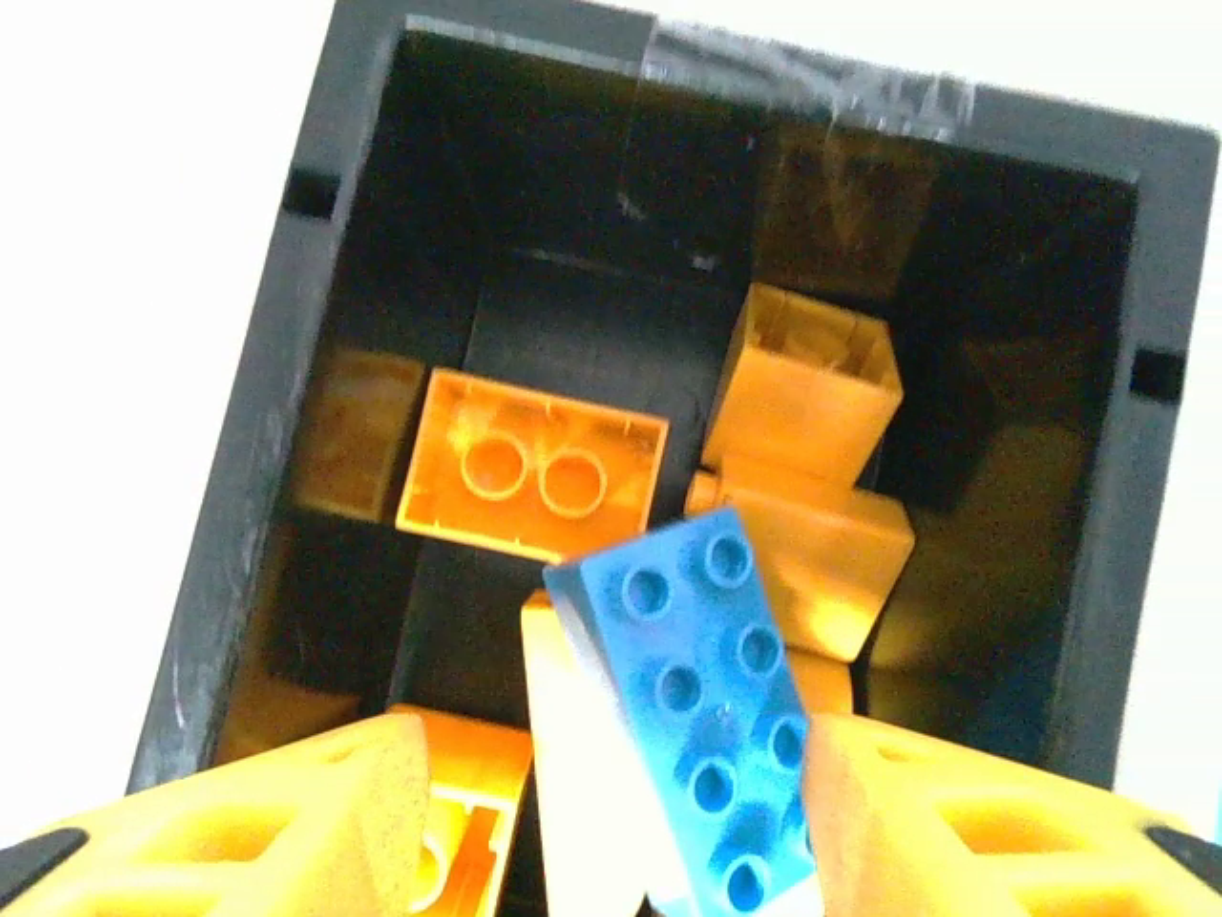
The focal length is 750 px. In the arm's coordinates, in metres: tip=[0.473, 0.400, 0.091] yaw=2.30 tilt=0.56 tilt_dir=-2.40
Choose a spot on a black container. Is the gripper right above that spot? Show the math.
Black container: at (541, 195)
Where the gripper would land: (616, 660)
Gap right in the image ≈ -0.015 m
Gap up in the image ≈ 0.097 m
Image right, in the arm's axes = (cos(yaw), sin(yaw)) = (cos(2.30), sin(2.30)) = (-0.666, 0.746)
Image up, in the arm's axes = (-sin(yaw), cos(yaw)) = (-0.746, -0.666)
Move = gap right × image right + gap up × image up = -0.015 × (-0.666, 0.746) + 0.097 × (-0.746, -0.666) = (-0.062, -0.076) m
Target = tip + move = (0.473, 0.400) + (-0.062, -0.076) = (0.411, 0.324) m
Distance to move = √((-0.062)² + (-0.076)²) = 0.098 m
Lined up (within 0.02 m)? 0.098 ≥ 0.02, so no
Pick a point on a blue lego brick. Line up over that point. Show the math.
Blue lego brick: at (736, 826)
Where the gripper would land: (616, 660)
Gap right in the image ≈ 0.019 m
Gap up in the image ≈ -0.019 m
Image right, in the arm's axes = (cos(yaw), sin(yaw)) = (cos(2.30), sin(2.30)) = (-0.666, 0.746)
Image up, in the arm's axes = (-sin(yaw), cos(yaw)) = (-0.746, -0.666)
Move = gap right × image right + gap up × image up = 0.019 × (-0.666, 0.746) + (-0.019) × (-0.746, -0.666) = (0.002, 0.027) m
Target = tip + move = (0.473, 0.400) + (0.002, 0.027) = (0.475, 0.427) m
Distance to move = √(0.002² + 0.027²) = 0.027 m
Lined up to begin with (within 0.02 m)? 0.027 ≥ 0.02, so no
